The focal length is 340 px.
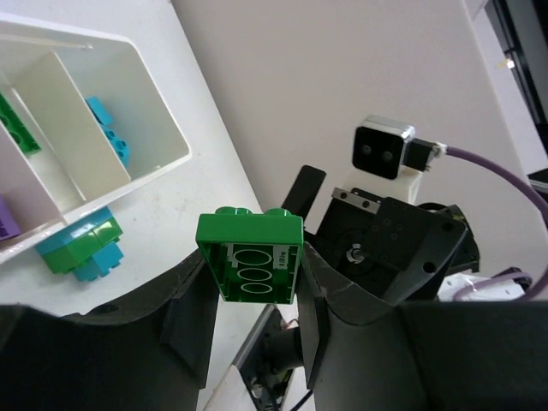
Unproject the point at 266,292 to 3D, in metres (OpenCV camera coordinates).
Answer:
(-0.004, 0.035, 0.143)

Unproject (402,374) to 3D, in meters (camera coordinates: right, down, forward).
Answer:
(0.015, 0.019, 0.039)

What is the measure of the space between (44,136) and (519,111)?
2869mm

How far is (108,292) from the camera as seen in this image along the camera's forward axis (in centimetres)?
33.1

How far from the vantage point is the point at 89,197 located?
1.089ft

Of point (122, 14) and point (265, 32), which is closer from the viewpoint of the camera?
point (122, 14)

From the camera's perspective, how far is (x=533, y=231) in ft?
2.303

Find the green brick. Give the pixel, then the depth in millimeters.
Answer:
(250, 257), 118 millimeters

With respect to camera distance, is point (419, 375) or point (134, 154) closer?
point (419, 375)

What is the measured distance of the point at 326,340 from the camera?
2.79 inches

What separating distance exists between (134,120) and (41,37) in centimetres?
12.8

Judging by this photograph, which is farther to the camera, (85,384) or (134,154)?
(134,154)

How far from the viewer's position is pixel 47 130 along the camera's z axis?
314 mm

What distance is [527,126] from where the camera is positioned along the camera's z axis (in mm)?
2285

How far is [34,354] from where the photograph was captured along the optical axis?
36mm

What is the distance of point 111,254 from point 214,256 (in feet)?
0.788

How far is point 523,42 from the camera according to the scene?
131.50 inches

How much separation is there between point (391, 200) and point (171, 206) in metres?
0.323
